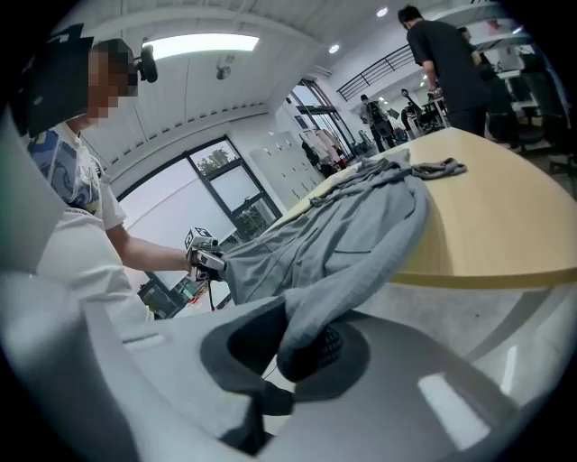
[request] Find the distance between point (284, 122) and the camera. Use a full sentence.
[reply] From the lens, point (284, 122) is about 2983 mm away.
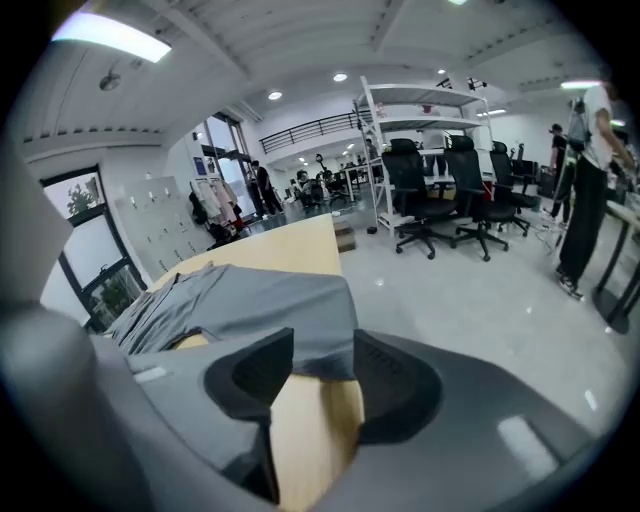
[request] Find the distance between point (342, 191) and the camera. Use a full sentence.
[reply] From the lens, point (342, 191) is about 3626 mm away.
